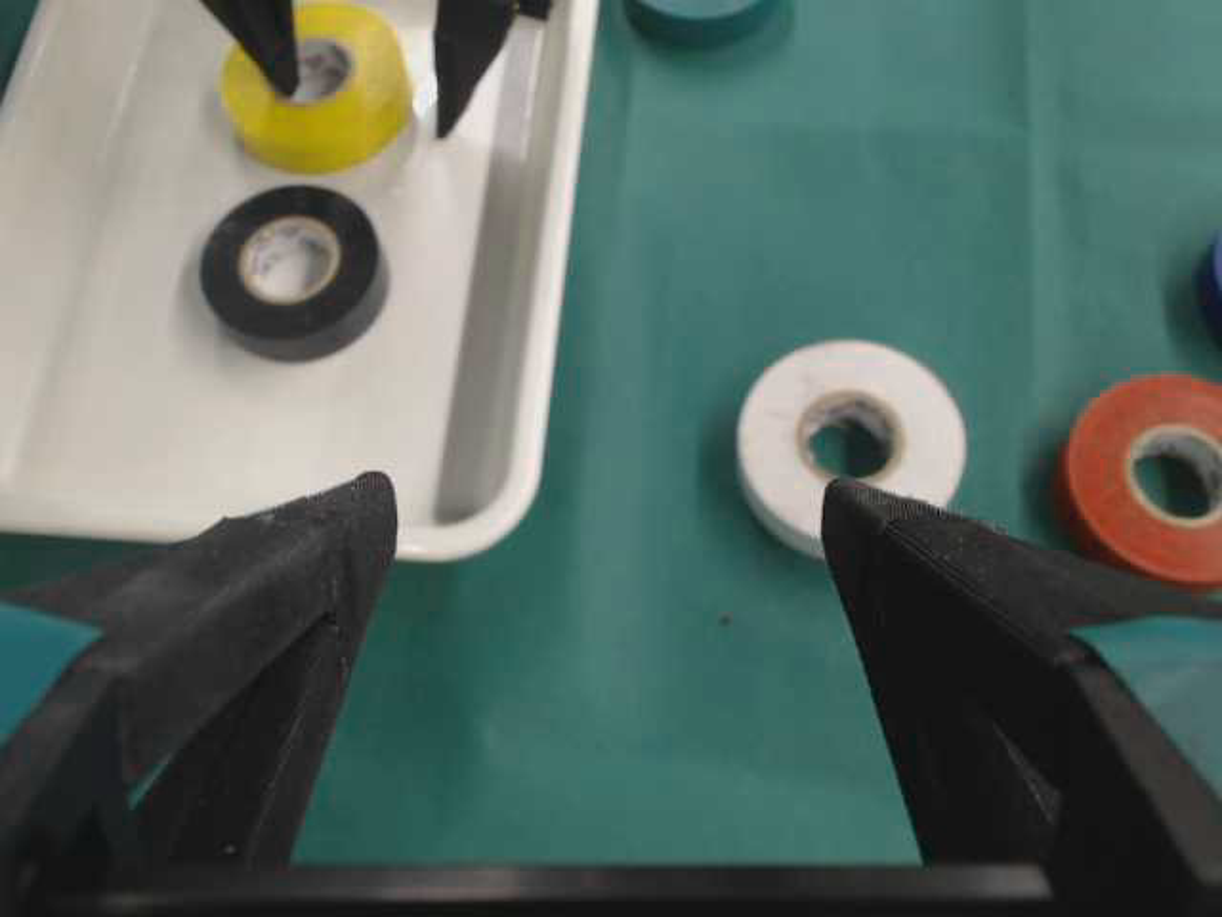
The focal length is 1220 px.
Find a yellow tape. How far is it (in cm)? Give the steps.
Location: (365, 106)
Edges: (240, 142), (400, 41)
Span in the image = sqrt((400 - 240)^2 + (142 - 41)^2) = 189 px
Real span ≈ 7.7 cm
Distance = focal length * real span / span in the image = 1220 * 7.7 / 189 = 49.7 cm
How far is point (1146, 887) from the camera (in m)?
0.09
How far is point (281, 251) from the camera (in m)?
0.47
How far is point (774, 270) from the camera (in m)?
0.47
